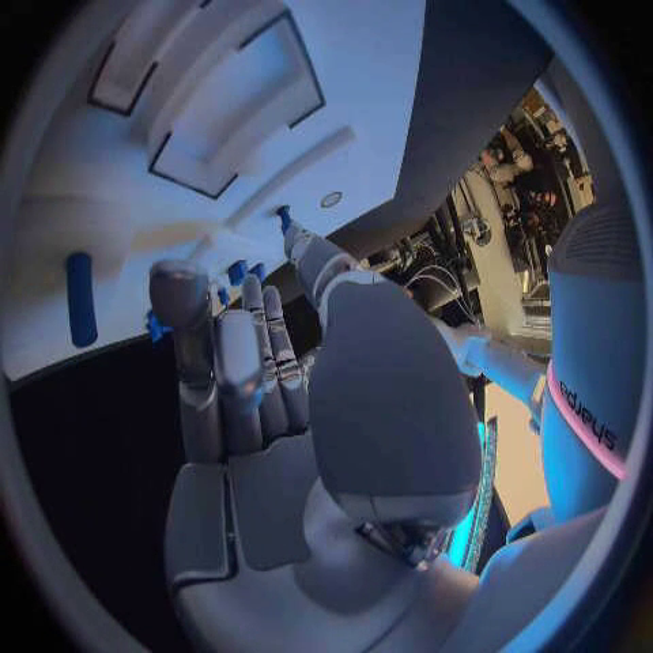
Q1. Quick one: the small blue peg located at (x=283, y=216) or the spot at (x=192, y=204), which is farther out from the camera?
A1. small blue peg located at (x=283, y=216)

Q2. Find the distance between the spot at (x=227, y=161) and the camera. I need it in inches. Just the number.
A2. 2.6

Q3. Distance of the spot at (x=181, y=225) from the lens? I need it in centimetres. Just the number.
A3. 10.1

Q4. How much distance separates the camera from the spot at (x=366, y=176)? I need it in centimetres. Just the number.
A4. 16.0

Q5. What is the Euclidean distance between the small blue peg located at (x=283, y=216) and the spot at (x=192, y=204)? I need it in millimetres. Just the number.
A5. 73

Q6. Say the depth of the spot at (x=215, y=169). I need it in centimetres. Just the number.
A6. 6.5

